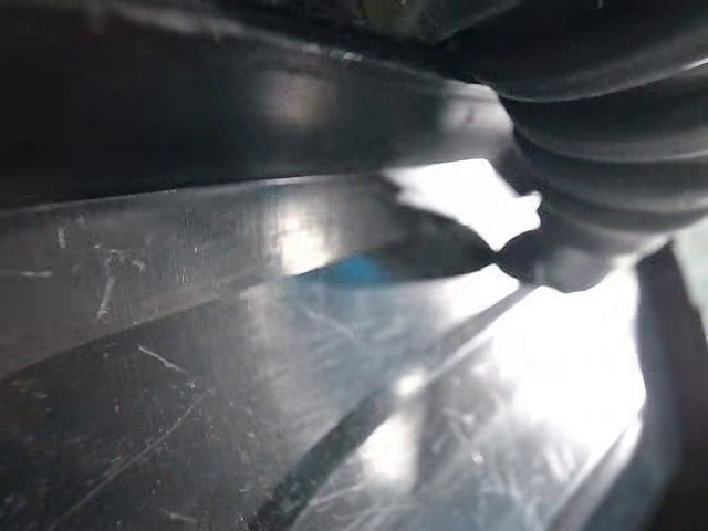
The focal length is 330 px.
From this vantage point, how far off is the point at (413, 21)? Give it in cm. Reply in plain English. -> Approximately 6.2 centimetres.
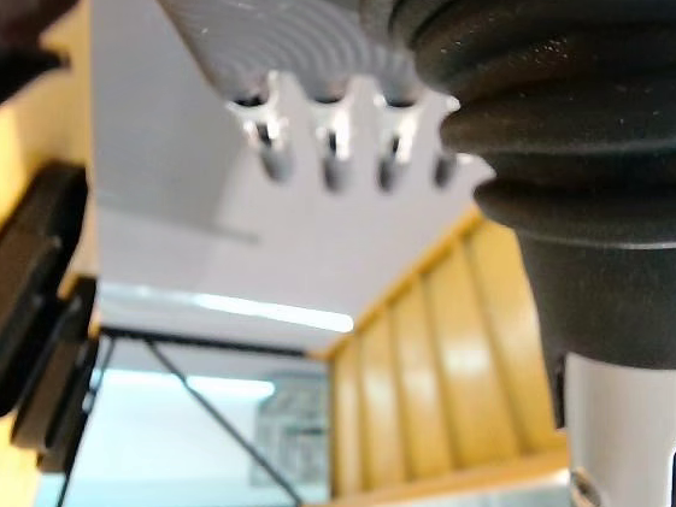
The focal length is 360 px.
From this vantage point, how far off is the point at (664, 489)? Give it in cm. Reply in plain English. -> Approximately 8.3 centimetres.
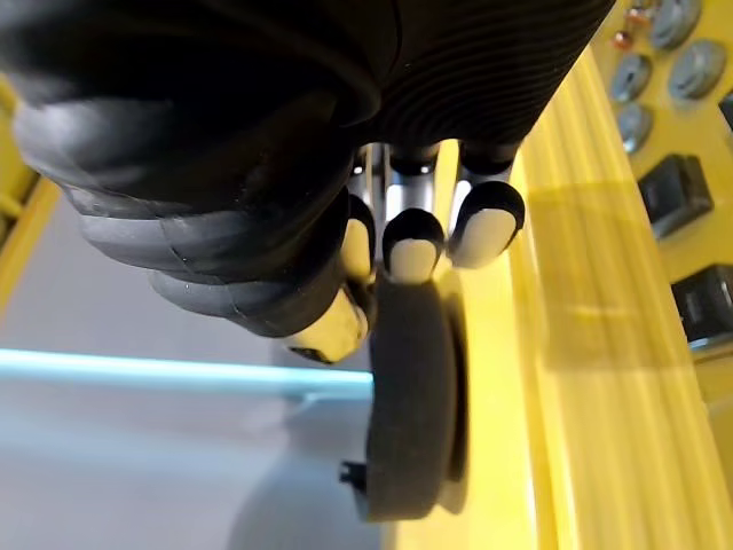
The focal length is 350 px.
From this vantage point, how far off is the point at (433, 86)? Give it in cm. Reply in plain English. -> Approximately 7.1 centimetres.
